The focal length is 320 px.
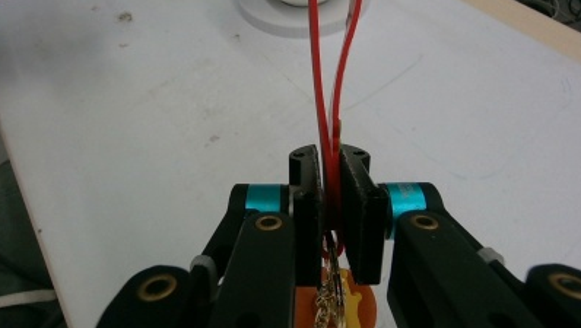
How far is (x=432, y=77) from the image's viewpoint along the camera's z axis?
32.0 cm

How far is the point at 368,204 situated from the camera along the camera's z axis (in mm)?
77

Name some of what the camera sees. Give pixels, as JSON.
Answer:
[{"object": "red loop strap", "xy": [339, 76]}]

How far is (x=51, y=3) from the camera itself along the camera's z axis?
430 mm

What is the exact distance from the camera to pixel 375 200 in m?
0.08

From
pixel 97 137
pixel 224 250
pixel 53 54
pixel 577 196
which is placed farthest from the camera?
pixel 53 54

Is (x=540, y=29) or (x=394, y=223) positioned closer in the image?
(x=394, y=223)

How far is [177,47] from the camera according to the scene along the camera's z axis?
36.5 centimetres

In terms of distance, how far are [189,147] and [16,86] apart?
232mm

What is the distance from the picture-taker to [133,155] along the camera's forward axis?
29.4 cm

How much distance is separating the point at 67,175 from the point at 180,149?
0.342 feet

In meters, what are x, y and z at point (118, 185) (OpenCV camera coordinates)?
(-0.151, 0.019, 0.279)

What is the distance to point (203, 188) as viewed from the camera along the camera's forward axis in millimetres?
270

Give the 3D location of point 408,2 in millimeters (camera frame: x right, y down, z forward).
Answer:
(144, -199, 384)

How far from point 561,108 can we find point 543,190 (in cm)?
9.6

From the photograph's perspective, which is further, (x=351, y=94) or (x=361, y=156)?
(x=351, y=94)

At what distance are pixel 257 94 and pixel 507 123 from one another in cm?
23.7

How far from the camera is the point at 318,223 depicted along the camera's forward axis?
8.0 centimetres
